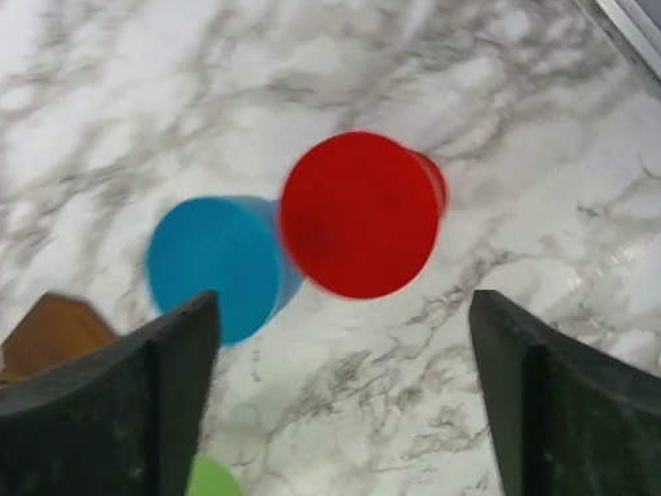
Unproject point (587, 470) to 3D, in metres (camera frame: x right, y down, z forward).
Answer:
(0.038, 0.032, 0.074)

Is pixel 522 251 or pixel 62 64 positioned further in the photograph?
pixel 62 64

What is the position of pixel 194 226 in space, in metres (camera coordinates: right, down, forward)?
(-0.074, -0.012, 0.291)

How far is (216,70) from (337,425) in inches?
12.76

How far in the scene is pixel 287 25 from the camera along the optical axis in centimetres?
41.9

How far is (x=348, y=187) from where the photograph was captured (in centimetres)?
25.8

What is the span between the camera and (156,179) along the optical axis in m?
0.476

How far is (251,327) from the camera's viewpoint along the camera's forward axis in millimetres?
287

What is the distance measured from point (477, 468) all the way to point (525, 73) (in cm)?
32.3

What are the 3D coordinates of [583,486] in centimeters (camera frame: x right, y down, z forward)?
(3.8, 3.5, 7.5)

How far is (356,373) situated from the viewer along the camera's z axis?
45.2cm

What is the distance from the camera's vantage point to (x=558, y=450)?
0.085 metres

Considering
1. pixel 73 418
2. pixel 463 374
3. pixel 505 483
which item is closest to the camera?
pixel 73 418

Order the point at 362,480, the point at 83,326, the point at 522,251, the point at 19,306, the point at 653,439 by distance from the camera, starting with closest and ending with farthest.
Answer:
the point at 653,439
the point at 522,251
the point at 362,480
the point at 83,326
the point at 19,306

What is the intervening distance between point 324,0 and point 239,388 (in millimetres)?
342

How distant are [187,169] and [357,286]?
0.260m

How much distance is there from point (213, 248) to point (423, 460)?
0.282 m

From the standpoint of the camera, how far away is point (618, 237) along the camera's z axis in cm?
37.3

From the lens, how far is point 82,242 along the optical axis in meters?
0.509

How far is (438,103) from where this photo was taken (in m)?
0.395

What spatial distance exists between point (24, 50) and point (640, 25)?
52.5 centimetres

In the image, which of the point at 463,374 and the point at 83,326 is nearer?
the point at 463,374
